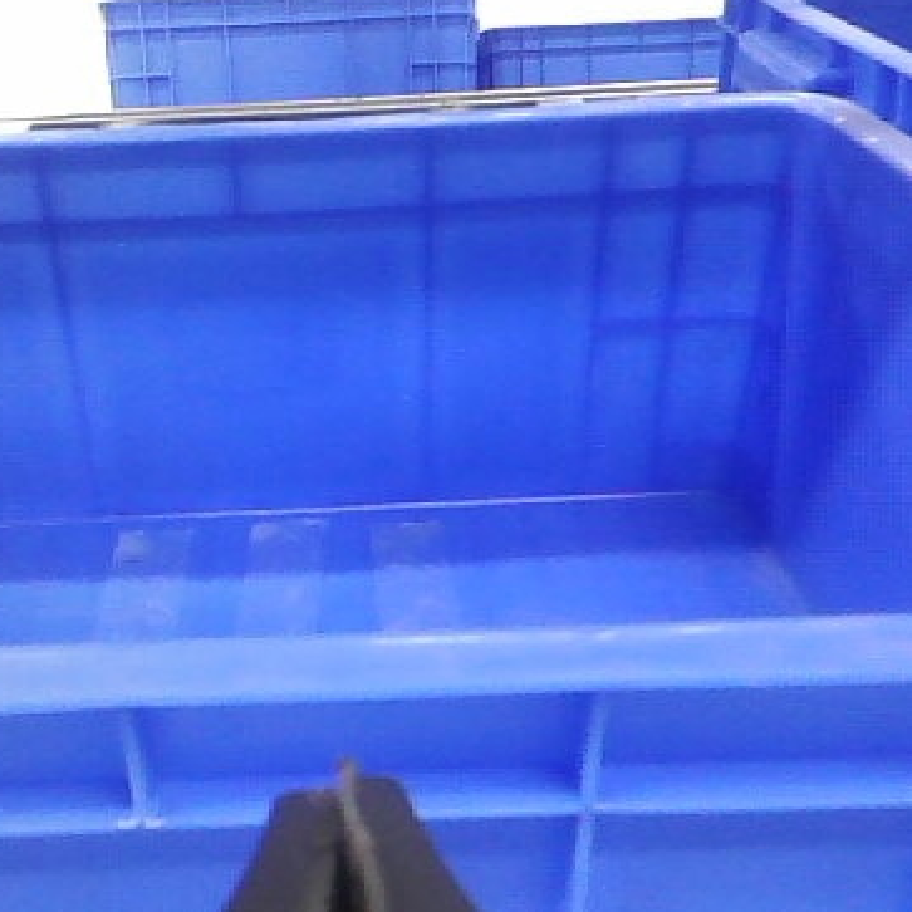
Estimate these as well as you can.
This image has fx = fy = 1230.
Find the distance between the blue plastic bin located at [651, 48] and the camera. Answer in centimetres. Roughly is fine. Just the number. 128
